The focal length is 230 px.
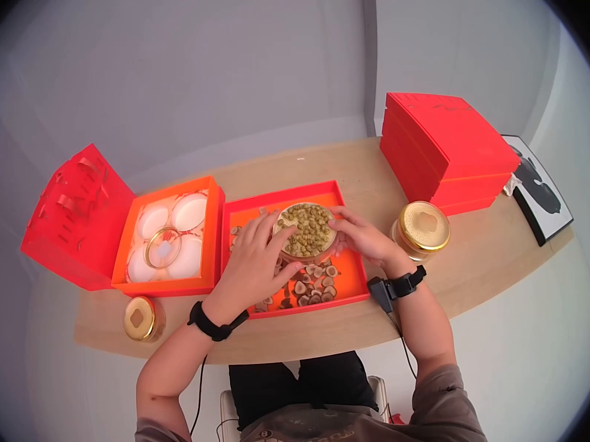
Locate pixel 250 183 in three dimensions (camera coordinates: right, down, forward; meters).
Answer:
(-0.131, -0.113, 0.661)

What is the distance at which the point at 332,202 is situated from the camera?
1.910ft

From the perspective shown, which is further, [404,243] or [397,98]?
[397,98]

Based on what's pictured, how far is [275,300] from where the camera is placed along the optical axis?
1.483 ft

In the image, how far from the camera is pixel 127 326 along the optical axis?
0.401 m

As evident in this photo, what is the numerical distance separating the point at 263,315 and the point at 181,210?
14.49 inches

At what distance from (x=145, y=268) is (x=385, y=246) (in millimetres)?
549

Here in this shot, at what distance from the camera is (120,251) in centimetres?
47.3

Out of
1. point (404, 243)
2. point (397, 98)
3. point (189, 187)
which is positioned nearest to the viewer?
point (404, 243)

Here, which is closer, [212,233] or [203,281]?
[203,281]

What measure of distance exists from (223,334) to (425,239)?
0.402m

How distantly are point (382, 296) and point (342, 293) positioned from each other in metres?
0.092

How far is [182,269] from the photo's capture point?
47.1 centimetres

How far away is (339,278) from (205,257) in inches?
11.07

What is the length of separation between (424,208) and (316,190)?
267 mm

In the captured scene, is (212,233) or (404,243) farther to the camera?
(212,233)

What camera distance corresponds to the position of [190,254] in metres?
0.488

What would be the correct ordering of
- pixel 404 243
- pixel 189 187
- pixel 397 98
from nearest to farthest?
1. pixel 404 243
2. pixel 397 98
3. pixel 189 187

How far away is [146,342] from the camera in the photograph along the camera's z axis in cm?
39.7

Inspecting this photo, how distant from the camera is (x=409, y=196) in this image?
0.534 m

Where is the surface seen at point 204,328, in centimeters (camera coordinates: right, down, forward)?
(-13.0, 15.5, 28.3)

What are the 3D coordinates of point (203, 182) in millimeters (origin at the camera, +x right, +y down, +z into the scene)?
(-238, -103, 556)

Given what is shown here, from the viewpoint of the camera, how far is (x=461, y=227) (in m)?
0.464
